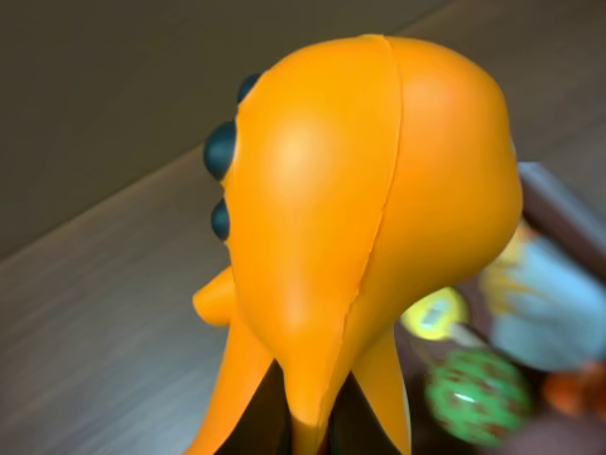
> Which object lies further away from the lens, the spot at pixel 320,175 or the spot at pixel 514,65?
the spot at pixel 514,65
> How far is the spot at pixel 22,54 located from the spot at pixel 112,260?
around 0.226 meters
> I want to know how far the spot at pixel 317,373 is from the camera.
around 0.072 meters
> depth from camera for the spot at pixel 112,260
around 0.477 meters
